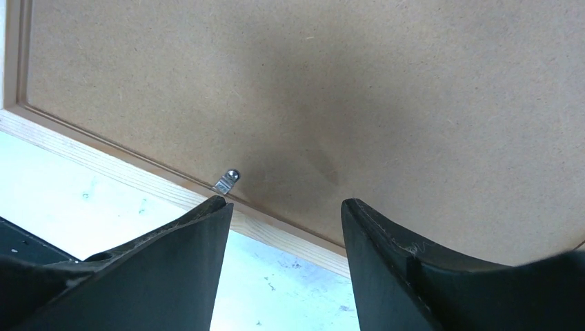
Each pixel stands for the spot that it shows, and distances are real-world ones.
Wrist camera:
- Distance (pixel <288, 139>, pixel <160, 20>): 84 mm
- estimated depth of pixel <52, 26>: 146 mm
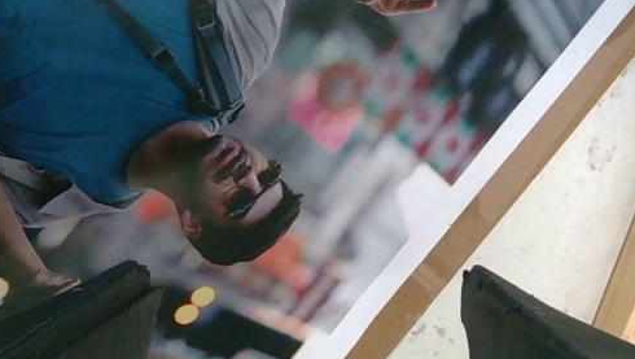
- Distance (pixel <82, 25>, pixel <92, 135>): 30 mm
- estimated depth of pixel <543, 13>: 220 mm
